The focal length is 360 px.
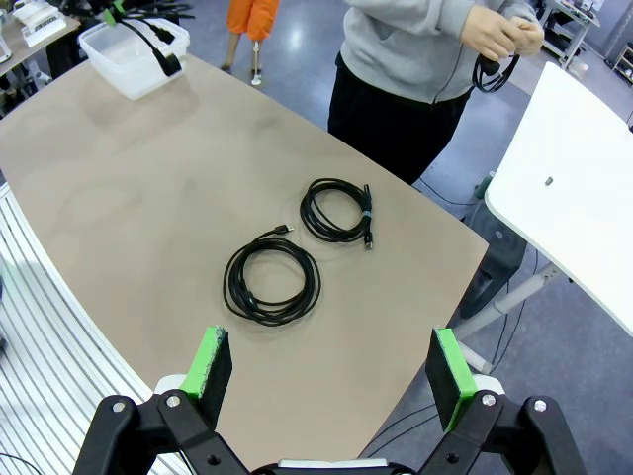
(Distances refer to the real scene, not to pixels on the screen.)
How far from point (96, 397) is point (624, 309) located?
1115mm

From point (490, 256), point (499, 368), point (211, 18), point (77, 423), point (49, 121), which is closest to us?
point (77, 423)

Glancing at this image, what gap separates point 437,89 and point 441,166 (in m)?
1.332

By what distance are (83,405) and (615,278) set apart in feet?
3.794

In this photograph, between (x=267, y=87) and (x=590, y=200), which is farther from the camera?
(x=267, y=87)

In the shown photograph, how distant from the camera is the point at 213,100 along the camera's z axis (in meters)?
0.773

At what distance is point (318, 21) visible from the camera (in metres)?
2.763

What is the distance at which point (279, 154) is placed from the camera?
70.8 cm

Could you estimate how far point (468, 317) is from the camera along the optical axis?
1.531 m

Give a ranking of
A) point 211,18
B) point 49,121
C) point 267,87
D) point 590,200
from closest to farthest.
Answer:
1. point 49,121
2. point 590,200
3. point 267,87
4. point 211,18

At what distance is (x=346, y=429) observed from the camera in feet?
1.550

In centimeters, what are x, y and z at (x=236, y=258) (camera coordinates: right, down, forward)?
(-13.0, 2.2, 57.2)

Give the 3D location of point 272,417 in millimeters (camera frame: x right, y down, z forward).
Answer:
(-64, 245, 470)

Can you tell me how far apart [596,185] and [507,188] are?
0.406 m

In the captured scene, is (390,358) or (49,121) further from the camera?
(49,121)

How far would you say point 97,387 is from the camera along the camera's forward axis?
449mm

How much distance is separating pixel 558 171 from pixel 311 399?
0.886 meters

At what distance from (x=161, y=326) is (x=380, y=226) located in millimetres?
417

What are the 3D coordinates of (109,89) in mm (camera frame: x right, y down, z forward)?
(-546, -409, 768)

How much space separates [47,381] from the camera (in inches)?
17.12

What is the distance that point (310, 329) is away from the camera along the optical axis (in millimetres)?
543

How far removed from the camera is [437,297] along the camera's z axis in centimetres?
59.7

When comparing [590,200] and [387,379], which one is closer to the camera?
[387,379]
